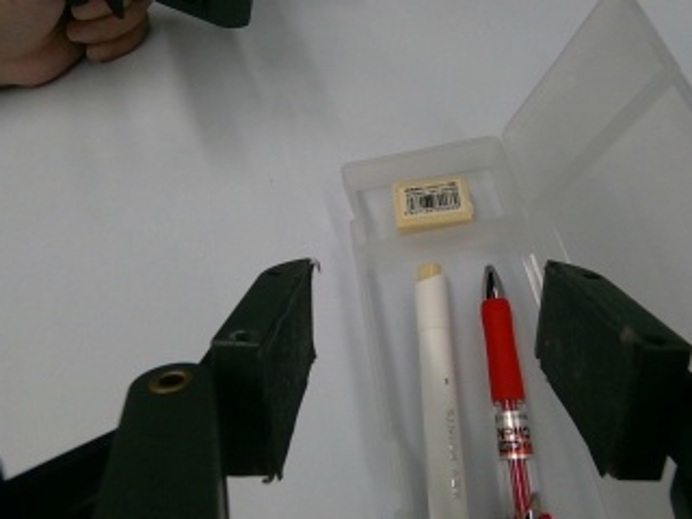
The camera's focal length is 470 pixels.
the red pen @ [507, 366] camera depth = 0.167 m
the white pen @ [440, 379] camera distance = 0.174 m
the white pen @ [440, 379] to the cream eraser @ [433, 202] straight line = 0.075 m
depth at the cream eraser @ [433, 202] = 0.201 m
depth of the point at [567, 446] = 0.161 m
